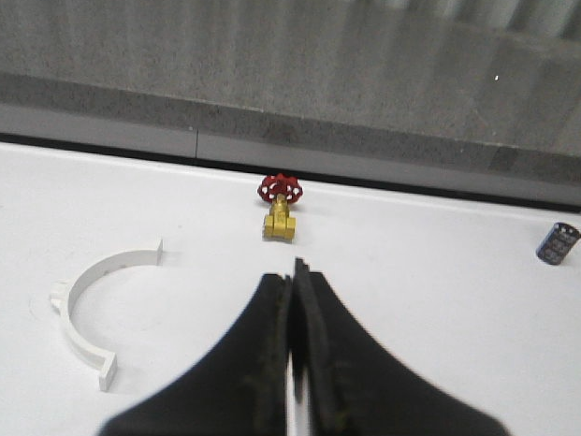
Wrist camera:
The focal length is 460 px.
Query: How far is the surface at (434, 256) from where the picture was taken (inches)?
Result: 20.6 inches.
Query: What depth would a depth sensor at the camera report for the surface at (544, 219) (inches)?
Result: 24.2 inches.
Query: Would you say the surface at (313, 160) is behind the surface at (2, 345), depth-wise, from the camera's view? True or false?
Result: True.
